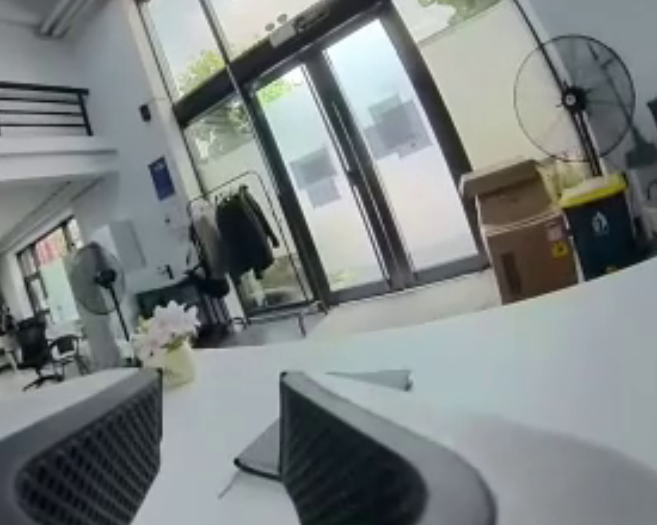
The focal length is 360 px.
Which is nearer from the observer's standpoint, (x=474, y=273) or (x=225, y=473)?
(x=225, y=473)

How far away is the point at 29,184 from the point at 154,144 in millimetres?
1477

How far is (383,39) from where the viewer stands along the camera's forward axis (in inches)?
110.06

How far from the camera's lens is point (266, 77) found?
3.198 m

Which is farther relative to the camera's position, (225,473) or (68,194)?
(68,194)

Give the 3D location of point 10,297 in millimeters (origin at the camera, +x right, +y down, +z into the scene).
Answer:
(-5245, 839, 4663)

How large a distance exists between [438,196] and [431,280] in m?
0.708

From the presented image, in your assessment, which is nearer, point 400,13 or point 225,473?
point 225,473

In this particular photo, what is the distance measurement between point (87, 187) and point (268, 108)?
287.5 centimetres

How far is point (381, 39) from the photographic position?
9.192ft

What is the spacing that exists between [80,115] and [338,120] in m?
3.336

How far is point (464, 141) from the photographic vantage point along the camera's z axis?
2.838m

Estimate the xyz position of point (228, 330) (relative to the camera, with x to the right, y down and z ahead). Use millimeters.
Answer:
(-1030, 745, 3771)

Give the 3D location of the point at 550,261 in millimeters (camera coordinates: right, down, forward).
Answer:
(1298, 28, 2110)

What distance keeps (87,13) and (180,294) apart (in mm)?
4058

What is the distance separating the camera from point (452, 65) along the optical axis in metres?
2.685

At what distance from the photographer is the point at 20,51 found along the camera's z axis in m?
2.864

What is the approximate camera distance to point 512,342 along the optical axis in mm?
521

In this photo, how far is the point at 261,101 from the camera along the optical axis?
331.6cm

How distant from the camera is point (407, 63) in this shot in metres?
2.783

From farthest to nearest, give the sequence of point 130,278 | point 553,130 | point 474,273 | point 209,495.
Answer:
1. point 130,278
2. point 474,273
3. point 553,130
4. point 209,495

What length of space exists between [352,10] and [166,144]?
7.670 feet

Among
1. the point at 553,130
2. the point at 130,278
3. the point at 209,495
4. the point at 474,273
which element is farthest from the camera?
the point at 130,278
